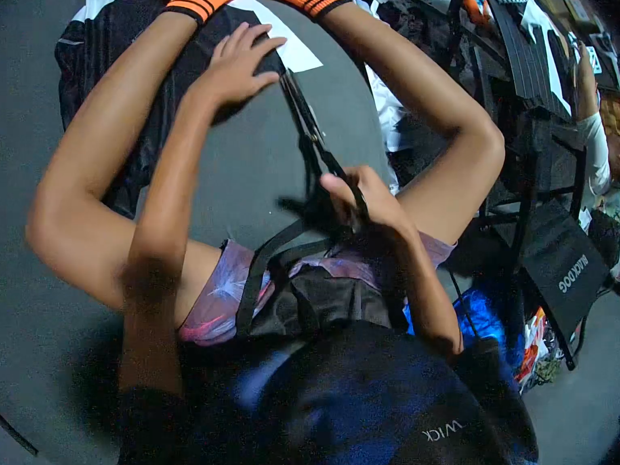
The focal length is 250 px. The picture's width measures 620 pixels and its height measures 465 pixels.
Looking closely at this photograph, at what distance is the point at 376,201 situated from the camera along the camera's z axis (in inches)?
12.12

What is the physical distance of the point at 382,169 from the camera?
1.323 ft

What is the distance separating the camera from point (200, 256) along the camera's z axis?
1.114 ft

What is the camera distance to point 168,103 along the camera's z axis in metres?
0.280

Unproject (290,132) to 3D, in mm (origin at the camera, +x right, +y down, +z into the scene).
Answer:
(-26, -146, 342)

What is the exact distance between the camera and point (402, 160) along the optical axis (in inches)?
28.24

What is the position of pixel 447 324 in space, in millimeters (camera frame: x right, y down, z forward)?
(199, 129, 299)

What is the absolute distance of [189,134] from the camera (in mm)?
224

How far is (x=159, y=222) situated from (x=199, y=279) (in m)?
0.116

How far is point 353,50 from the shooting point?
0.311 meters

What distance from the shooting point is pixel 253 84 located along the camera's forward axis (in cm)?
27.4

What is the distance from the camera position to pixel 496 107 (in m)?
0.428

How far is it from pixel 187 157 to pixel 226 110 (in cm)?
13.9

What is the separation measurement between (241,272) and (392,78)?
1.241ft

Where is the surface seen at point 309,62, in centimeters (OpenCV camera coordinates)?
(0.4, -25.4, 30.7)
